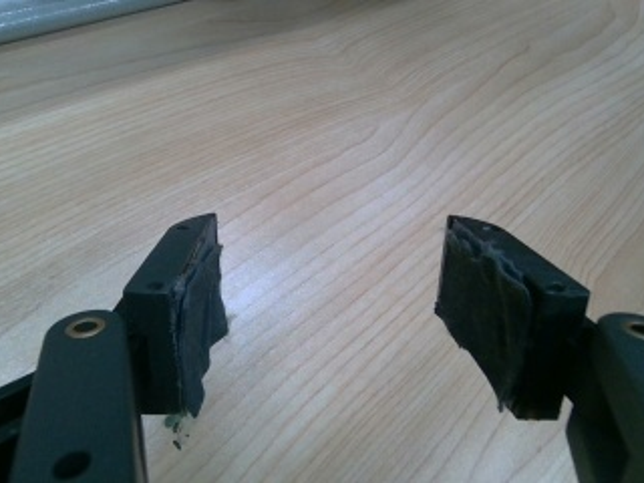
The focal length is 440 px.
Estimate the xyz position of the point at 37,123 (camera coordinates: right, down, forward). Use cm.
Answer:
(-10.9, -4.5, 15.8)

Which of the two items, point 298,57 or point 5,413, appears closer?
point 5,413

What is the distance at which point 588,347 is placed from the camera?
73 mm

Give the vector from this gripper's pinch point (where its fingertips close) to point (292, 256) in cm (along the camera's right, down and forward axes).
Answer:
(-1.2, 0.4, 5.3)

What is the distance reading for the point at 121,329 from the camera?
0.067 meters

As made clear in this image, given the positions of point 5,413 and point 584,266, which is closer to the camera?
point 5,413

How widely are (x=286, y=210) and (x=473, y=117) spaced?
129 millimetres

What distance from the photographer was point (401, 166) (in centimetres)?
20.7

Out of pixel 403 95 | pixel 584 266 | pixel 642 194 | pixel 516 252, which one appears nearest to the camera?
pixel 516 252

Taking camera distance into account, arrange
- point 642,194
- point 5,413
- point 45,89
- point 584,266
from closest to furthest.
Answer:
point 5,413 < point 45,89 < point 584,266 < point 642,194

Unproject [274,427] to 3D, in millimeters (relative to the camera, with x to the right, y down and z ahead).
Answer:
(-15, 58, 134)

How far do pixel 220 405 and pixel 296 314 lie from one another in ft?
0.131

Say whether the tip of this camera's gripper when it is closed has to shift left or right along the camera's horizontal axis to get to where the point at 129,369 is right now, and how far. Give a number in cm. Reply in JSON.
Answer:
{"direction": "left", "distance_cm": 2.8}

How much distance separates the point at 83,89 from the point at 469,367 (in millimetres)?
188

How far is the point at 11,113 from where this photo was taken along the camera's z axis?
157mm

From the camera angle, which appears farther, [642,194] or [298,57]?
[642,194]

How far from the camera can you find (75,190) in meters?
0.150

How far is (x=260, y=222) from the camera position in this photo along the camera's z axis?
0.168 meters

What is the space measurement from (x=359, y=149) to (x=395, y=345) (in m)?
0.091

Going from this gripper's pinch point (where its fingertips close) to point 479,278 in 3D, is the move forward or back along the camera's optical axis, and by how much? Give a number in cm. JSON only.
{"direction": "back", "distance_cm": 2.5}

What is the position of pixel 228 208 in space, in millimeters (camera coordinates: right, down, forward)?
(-36, -13, 167)

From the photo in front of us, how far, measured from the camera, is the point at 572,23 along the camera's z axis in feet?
1.102

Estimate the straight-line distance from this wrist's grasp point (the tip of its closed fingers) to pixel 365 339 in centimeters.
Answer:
5.9

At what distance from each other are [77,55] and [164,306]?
16.4 centimetres

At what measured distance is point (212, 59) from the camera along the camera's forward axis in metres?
0.204

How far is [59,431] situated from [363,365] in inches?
4.57

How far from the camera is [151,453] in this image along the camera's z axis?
119 millimetres
